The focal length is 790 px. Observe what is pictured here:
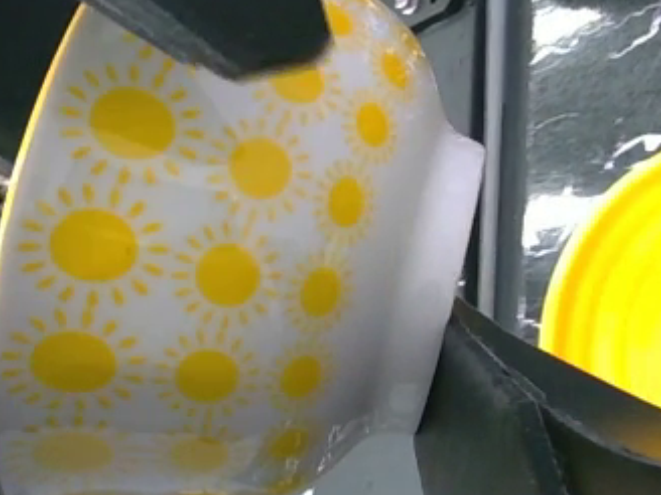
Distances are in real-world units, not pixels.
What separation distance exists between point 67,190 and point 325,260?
34mm

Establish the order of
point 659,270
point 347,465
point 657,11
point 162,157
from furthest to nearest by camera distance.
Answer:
point 347,465
point 657,11
point 659,270
point 162,157

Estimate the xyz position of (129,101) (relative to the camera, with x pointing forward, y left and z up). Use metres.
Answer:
(0.093, 0.024, 0.018)

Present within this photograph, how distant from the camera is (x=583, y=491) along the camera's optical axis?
7.4 centimetres

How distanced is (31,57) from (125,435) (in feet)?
0.199

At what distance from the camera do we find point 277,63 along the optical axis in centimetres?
7.6

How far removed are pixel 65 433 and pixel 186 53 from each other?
0.054 metres

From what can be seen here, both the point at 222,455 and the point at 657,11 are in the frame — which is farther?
the point at 657,11

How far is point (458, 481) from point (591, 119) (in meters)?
0.287

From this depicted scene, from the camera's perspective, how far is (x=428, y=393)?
0.124 m

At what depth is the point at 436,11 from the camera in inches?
18.02

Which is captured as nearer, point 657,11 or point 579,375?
point 579,375

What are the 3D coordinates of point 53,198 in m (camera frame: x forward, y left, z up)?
(0.091, 0.033, 0.006)

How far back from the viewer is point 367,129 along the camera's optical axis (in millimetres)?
107

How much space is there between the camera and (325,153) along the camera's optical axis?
10.3 centimetres

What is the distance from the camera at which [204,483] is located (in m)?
0.112

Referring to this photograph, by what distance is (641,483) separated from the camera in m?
0.064

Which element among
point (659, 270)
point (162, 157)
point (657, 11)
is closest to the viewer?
point (162, 157)

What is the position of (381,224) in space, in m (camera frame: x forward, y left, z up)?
(0.108, -0.007, 0.003)

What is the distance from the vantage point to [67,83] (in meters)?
0.090

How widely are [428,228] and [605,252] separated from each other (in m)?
0.180

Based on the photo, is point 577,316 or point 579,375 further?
point 577,316

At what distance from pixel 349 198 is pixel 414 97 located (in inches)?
0.82
